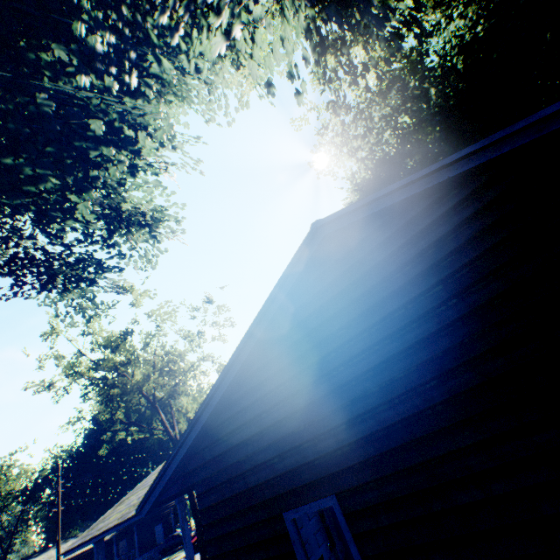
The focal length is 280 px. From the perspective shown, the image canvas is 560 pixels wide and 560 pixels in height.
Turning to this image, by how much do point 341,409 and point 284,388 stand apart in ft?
3.40

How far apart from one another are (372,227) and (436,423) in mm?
2663

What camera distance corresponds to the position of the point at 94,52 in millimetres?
7371

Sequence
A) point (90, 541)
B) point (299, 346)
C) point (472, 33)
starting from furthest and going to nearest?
1. point (472, 33)
2. point (90, 541)
3. point (299, 346)

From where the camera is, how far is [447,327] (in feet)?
11.0

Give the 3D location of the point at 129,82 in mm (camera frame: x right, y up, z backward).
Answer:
(-4915, 6425, -9117)

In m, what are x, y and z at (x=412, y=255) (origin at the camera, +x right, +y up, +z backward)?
(1.78, 0.33, -3.76)

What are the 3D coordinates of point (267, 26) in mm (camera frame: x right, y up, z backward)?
(-341, 6813, -7531)

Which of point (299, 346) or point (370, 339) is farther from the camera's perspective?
point (299, 346)

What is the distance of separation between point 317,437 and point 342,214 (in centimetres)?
326

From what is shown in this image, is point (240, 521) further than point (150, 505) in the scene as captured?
No

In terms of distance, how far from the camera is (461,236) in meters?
3.44

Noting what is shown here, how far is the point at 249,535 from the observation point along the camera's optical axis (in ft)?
15.0

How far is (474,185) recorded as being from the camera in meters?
3.44

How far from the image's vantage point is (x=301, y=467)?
4.22m

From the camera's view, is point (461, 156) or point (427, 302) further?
point (427, 302)

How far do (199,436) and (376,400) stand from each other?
334 centimetres

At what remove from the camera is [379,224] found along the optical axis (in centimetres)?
412

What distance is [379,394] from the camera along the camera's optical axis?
3.71m

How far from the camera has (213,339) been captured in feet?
75.6

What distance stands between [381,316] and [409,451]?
1659 mm

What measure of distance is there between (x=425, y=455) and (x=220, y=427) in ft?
12.0

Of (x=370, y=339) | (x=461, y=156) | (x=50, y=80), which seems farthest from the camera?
(x=50, y=80)
